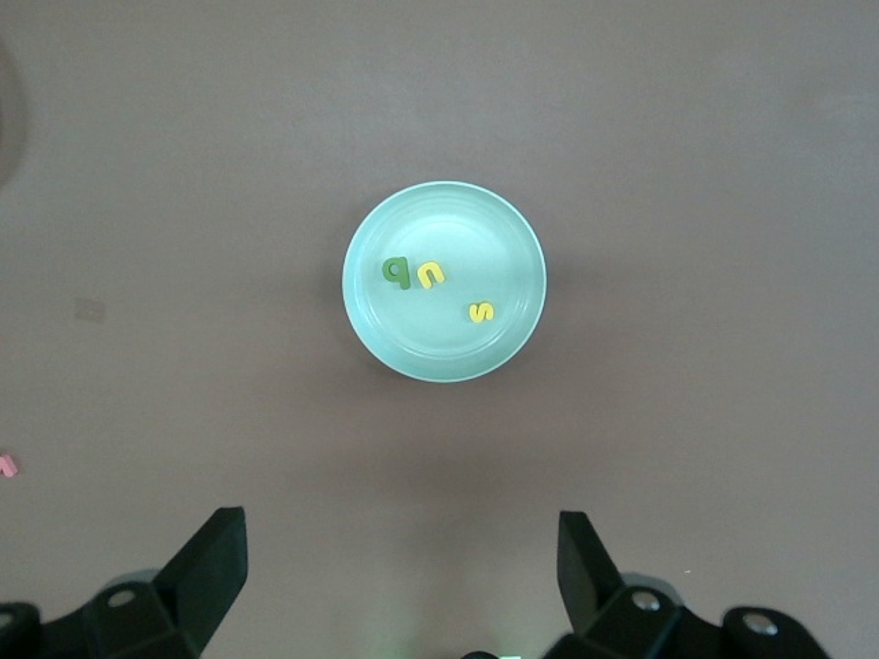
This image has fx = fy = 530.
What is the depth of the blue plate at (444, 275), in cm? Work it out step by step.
Real size ≈ 19.8 cm
Edges: (342, 281), (545, 281)
Size in pixels = 545 - 342 = 203 px
Distance from the camera = focal length * real size / size in pixels = 530 * 19.8 / 203 = 51.7 cm
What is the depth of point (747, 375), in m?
0.57
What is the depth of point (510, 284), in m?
0.54
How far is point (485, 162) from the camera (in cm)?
51.2
